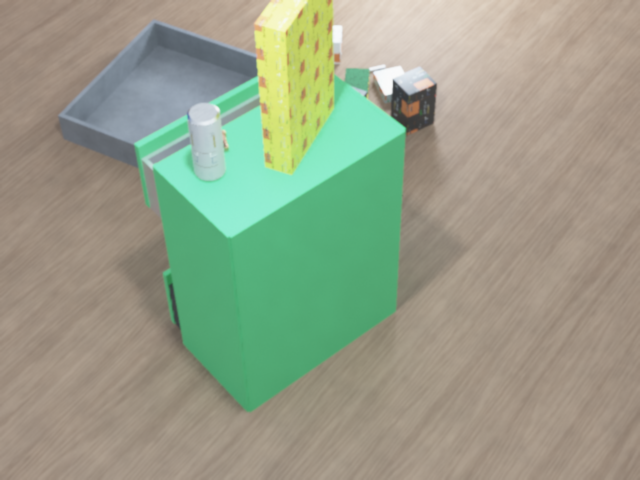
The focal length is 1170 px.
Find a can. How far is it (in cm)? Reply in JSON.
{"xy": [206, 141], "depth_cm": 187.7}
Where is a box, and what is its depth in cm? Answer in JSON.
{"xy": [294, 77], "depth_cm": 182.5}
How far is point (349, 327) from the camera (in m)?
2.31
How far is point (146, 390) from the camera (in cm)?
228.8
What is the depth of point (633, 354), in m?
2.33
